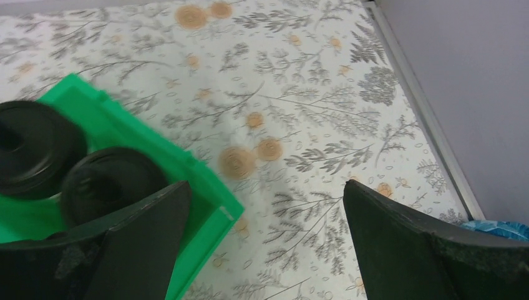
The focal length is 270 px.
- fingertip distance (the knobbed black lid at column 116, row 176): 8.9 cm
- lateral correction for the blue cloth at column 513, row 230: right
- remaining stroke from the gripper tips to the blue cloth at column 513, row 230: 4.3 cm
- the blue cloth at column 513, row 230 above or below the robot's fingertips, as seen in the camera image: below
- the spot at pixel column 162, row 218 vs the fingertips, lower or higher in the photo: lower
